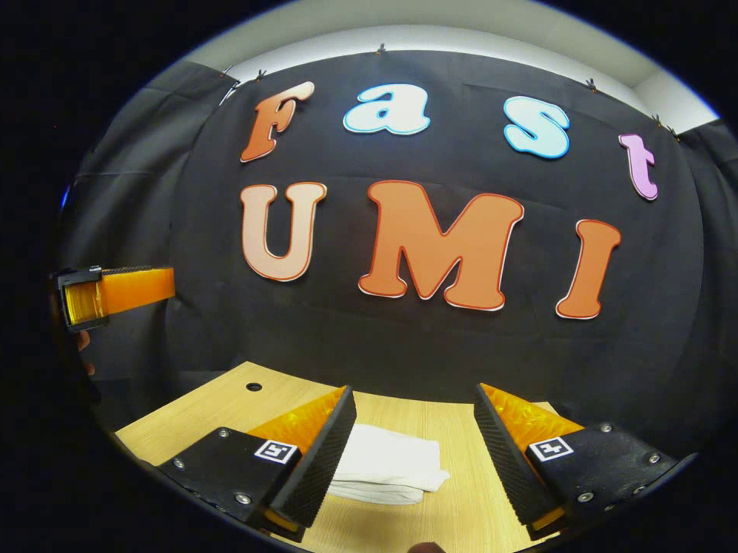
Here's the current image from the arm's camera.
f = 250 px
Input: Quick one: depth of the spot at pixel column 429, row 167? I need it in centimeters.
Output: Roughly 53.0 centimeters from the viewpoint.
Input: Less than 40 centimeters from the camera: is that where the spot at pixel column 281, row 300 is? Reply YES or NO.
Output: NO
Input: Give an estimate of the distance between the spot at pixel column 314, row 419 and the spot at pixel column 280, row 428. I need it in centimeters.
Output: About 2.0 centimeters apart.
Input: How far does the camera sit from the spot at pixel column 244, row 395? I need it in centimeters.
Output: Looks like 59.3 centimeters.
